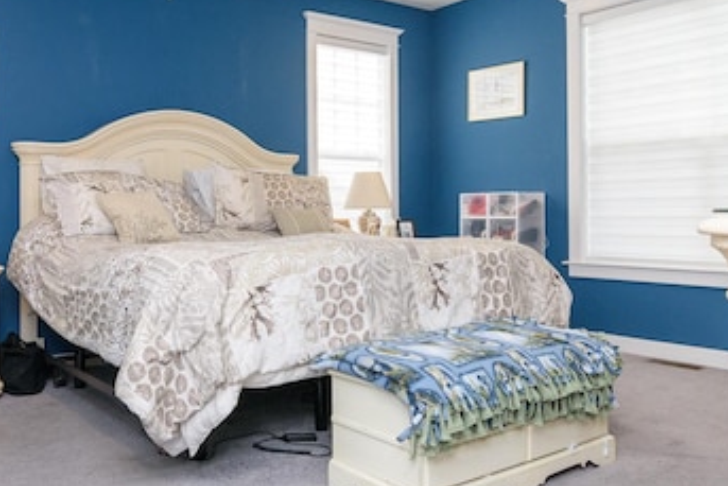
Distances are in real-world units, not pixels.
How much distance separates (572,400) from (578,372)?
3.9 inches

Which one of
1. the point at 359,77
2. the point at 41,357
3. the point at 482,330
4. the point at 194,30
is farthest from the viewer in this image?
the point at 359,77

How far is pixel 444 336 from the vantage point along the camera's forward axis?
2.72 meters

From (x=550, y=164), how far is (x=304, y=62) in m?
2.02

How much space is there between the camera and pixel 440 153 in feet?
20.7

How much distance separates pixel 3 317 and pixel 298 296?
2.24 m

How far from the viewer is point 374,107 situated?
19.6 ft

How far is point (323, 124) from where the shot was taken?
558cm

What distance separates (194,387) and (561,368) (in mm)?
1282

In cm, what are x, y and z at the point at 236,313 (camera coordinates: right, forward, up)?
(-47, 249, -25)

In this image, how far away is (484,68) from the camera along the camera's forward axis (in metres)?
5.92

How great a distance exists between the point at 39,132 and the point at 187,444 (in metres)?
2.51

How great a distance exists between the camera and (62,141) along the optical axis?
4112 millimetres

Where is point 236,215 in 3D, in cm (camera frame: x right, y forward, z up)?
(-79, 420, 17)

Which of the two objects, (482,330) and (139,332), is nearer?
(139,332)

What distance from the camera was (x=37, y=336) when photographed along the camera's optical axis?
12.9 ft

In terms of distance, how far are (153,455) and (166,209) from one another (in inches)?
66.1

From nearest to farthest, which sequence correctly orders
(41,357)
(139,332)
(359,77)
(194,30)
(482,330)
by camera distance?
(139,332), (482,330), (41,357), (194,30), (359,77)

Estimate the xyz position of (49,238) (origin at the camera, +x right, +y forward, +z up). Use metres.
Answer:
(-1.72, 3.60, 0.02)

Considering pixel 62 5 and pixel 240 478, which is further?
pixel 62 5

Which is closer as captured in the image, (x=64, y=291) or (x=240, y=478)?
(x=240, y=478)

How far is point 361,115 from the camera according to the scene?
19.2ft

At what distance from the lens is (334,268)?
2.75 m
